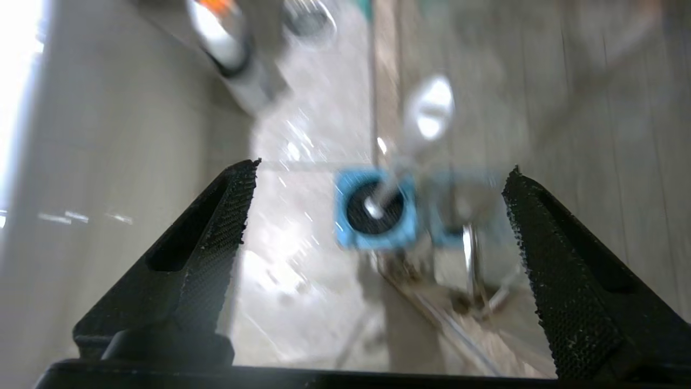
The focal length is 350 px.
(1) How far away from the viewer does pixel [137, 172] sit in cm?
Solution: 42.6 centimetres
(2) Would you say pixel [174, 160] or pixel [303, 128] is farther from the camera?
Solution: pixel [303, 128]
(3) Estimate the distance that separates pixel [174, 160] and pixel [535, 112]. I need it in cm.
Solution: 62.5 centimetres
(4) How much distance separates the camera from pixel [535, 112] in cm?
Solution: 63.9 centimetres
(5) Can you tell how far pixel [344, 361] is from the camera in cm?
Solution: 56.8 centimetres
